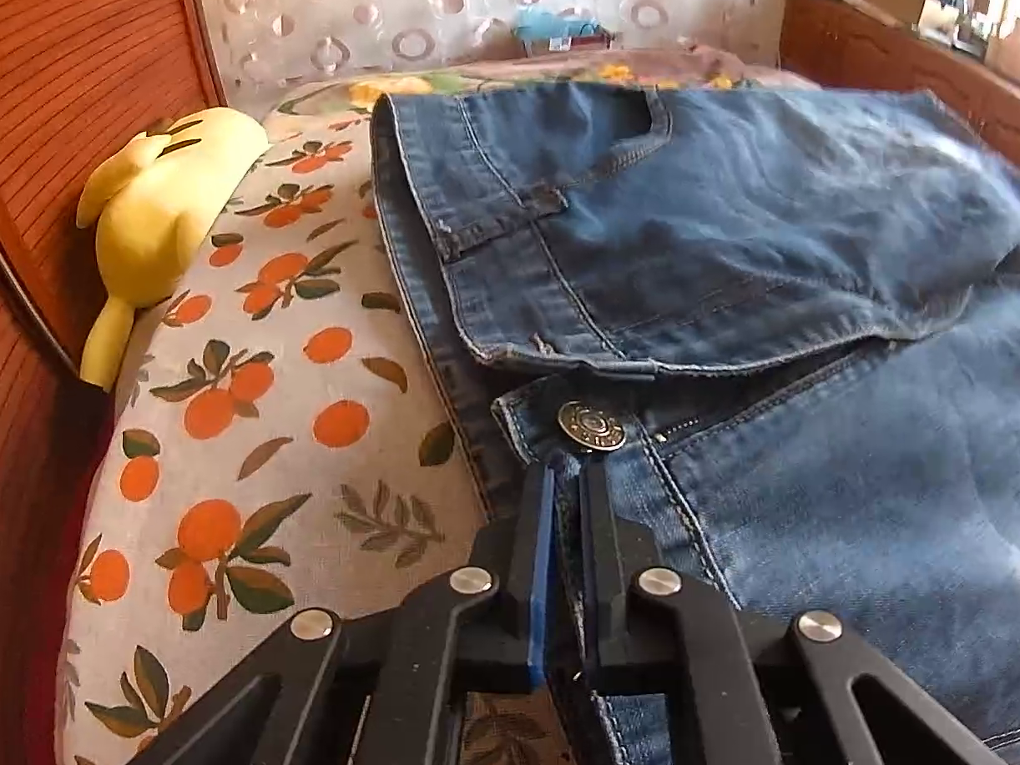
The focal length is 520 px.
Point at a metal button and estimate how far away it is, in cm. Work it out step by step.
Location: (590, 428)
Opposite edges: (558, 411), (622, 443)
Size in the image = √((622 - 558)² + (443 - 411)²) = 72 px
Actual size ≈ 2.1 cm
Distance = focal length × actual size / size in the image = 520 × 2.1 / 72 = 15.2 cm
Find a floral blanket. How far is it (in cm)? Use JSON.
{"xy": [285, 461], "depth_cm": 14.8}
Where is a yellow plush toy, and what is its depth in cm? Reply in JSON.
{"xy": [159, 194], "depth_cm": 41.8}
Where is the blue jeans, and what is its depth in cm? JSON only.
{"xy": [896, 420], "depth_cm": 14.8}
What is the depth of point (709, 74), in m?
1.141
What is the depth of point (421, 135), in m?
0.230
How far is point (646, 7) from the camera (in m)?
1.634
